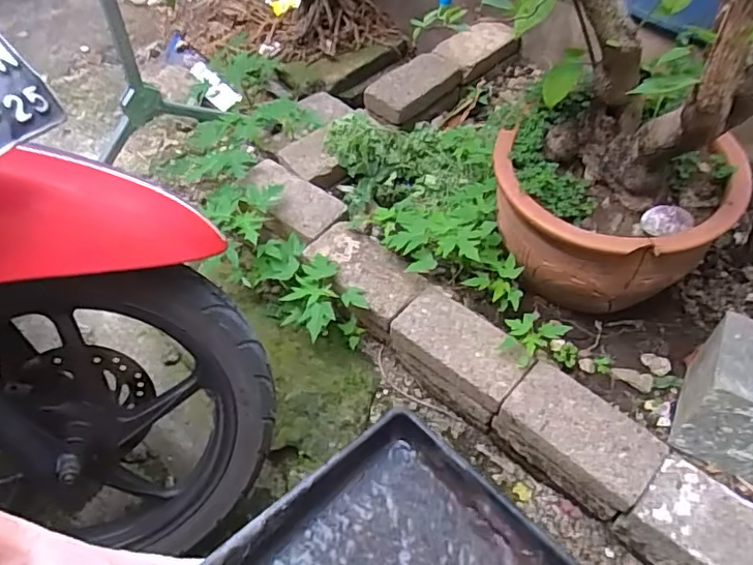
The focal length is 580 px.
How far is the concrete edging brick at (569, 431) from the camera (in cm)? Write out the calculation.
Edge pixels: (508, 395), (645, 489)
True size ≈ 24.4 cm
Size in the image = sqrt((645 - 508)^2 + (489 - 395)^2) = 166 px
Distance = focal length * true size / size in the image = 580 * 24.4 / 166 = 85.3 cm
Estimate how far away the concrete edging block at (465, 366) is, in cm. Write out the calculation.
Edge pixels: (398, 315), (509, 392)
True size ≈ 22.1 cm
Size in the image = sqrt((509 - 398)^2 + (392 - 315)^2) = 135 px
Distance = focal length * true size / size in the image = 580 * 22.1 / 135 = 94.9 cm
